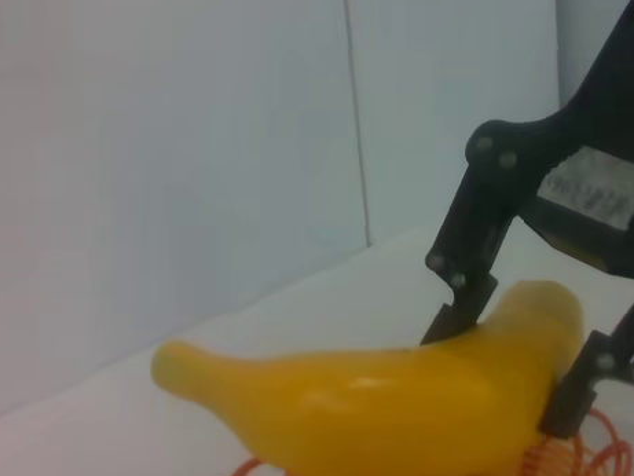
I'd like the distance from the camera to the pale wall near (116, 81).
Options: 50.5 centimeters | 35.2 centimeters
50.5 centimeters

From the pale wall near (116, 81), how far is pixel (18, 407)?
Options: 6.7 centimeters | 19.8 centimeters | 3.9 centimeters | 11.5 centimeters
19.8 centimeters

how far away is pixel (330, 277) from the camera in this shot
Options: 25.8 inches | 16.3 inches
25.8 inches

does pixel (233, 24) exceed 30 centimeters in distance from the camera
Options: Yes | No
Yes

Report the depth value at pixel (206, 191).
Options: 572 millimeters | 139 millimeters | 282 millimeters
572 millimeters

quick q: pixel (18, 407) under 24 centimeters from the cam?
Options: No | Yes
No

